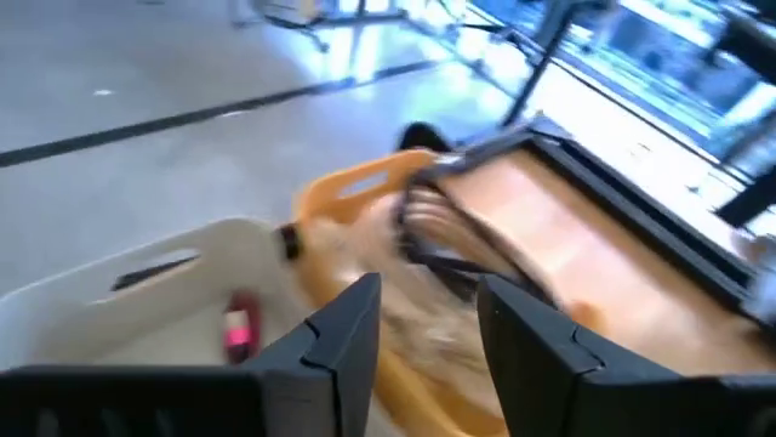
If the hand sits mid-frame, which side of it, left or right, has more room to spare because of the white bin near x=74, y=322?
A. right
B. left
A
If the camera pans right, will the white bin near x=74, y=322 drift toward the middle of the frame?
A. no
B. yes
A
